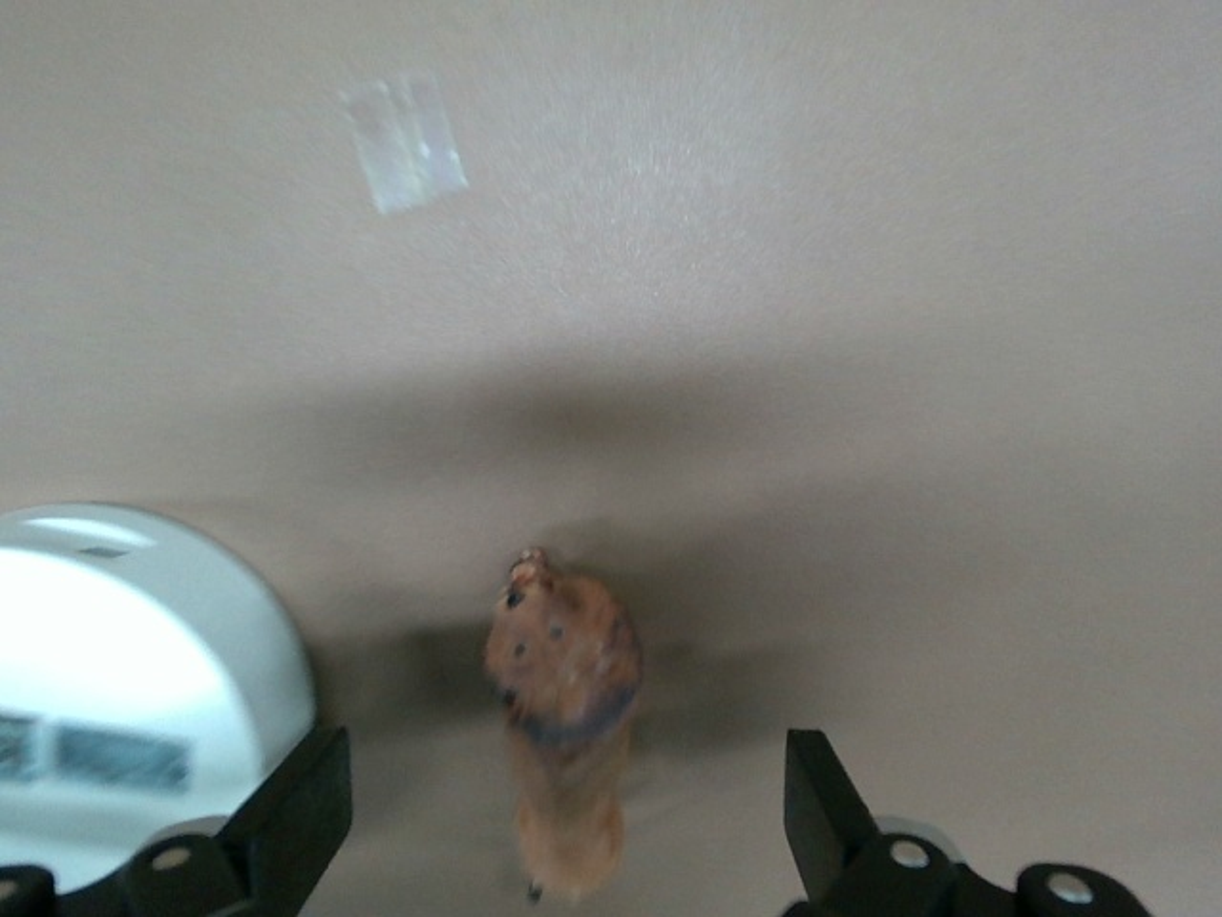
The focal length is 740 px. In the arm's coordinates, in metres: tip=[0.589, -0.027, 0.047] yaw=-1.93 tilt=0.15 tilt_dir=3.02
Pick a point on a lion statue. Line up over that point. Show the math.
Lion statue: pixel (566, 726)
Where the gripper would land: (570, 746)
Offset right in the picture ~ 0.000 m
Offset up in the picture ~ 0.016 m
Picture right, in the arm's axes = (cos(yaw), sin(yaw)) = (cos(-1.93), sin(-1.93)) = (-0.352, -0.936)
Picture up, in the arm's axes = (-sin(yaw), cos(yaw)) = (0.936, -0.352)
Move = offset right * picture right + offset up * picture up = 0.000 * (-0.352, -0.936) + 0.016 * (0.936, -0.352) = (0.015, -0.006) m
Target = tip + move = (0.589, -0.027) + (0.015, -0.006) = (0.604, -0.033) m
Length of the move = sqrt(0.015**2 + (-0.006)**2) = 0.016 m
Lined up already (within 0.02 m)? 0.016 < 0.02, so yes
